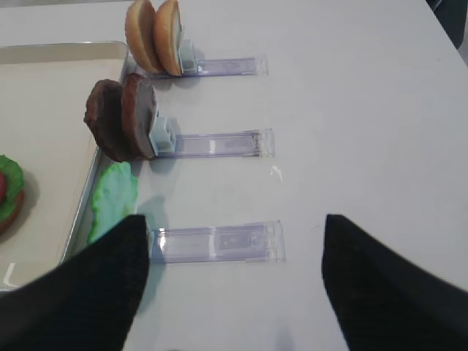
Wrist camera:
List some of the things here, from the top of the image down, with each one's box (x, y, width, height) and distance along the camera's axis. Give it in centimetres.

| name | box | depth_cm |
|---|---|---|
| clear plastic dispenser rail | [137, 39, 132, 40] | 50.1 |
| beige tray | [0, 42, 128, 249] | 50.4 |
| brown burger patty | [121, 74, 35, 85] | 35.8 |
| brown burger patty | [84, 80, 53, 82] | 35.9 |
| clear plastic dispenser rail | [149, 104, 126, 54] | 42.7 |
| green lettuce slice | [0, 155, 24, 67] | 38.8 |
| green lettuce slice | [88, 162, 50, 82] | 29.1 |
| red tomato slice | [0, 173, 7, 30] | 37.1 |
| clear plastic dispenser rail | [148, 221, 137, 42] | 34.9 |

